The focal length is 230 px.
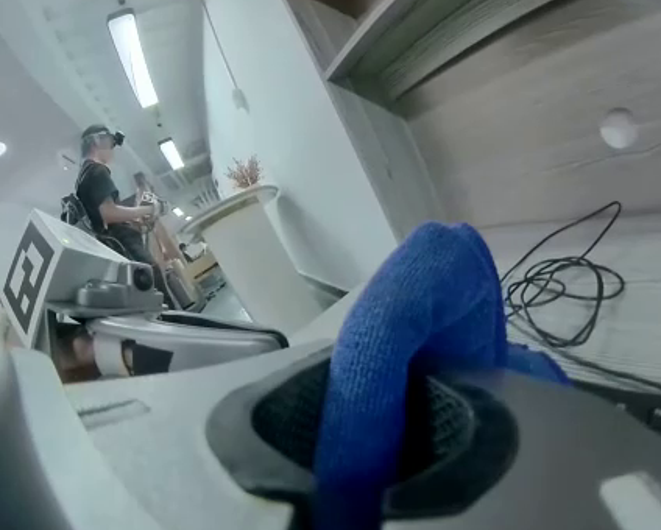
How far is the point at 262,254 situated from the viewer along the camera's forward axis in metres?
1.044

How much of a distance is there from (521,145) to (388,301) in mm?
334

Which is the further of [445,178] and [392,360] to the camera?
[445,178]

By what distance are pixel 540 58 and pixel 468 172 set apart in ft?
0.671

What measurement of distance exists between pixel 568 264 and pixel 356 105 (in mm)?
361

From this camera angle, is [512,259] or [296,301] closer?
[512,259]

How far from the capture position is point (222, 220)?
93.1 cm

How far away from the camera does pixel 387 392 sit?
0.078m

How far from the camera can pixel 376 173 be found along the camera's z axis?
1.108 ft

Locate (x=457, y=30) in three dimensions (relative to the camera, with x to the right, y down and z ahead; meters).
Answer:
(0.160, -0.309, 0.187)

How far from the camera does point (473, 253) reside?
3.57 inches

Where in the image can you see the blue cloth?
[420, 328]

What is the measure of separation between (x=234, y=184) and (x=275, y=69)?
2.402 feet

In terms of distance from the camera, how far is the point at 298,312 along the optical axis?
114.3 cm

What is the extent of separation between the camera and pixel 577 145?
0.561 feet

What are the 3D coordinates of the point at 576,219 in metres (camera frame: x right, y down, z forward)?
(0.335, -0.049, 0.215)

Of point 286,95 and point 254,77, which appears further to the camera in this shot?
point 254,77

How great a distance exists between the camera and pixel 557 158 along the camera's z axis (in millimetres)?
202
